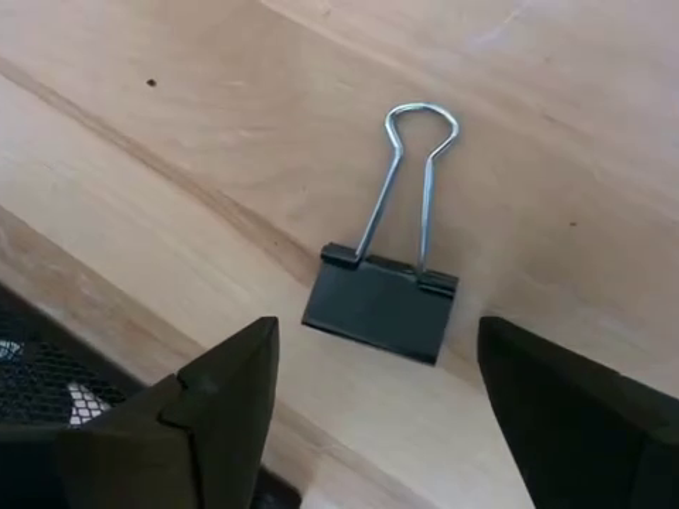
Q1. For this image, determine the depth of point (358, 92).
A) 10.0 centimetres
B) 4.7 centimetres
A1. A

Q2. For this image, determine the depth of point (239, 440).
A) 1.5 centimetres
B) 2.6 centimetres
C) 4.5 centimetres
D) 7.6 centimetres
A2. D

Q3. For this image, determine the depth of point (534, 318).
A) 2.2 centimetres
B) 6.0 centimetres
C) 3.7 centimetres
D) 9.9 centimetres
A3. D

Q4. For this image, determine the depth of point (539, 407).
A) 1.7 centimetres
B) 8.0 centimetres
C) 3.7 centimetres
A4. B

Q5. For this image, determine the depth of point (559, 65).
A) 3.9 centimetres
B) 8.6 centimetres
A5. B

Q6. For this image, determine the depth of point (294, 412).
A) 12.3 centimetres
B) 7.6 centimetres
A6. A

